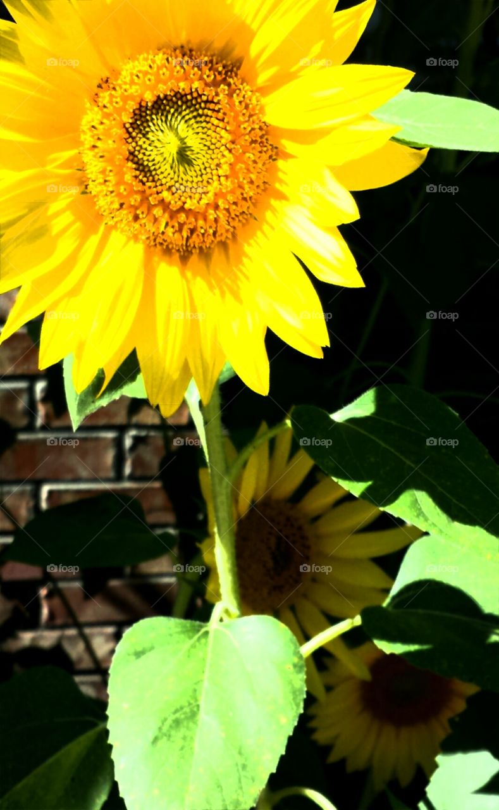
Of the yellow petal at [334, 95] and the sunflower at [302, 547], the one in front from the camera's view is the yellow petal.
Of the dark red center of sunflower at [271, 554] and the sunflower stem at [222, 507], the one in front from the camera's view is the sunflower stem.
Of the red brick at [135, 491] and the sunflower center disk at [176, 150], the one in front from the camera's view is the sunflower center disk.
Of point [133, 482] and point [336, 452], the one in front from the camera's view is point [336, 452].
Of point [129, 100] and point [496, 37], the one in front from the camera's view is point [129, 100].
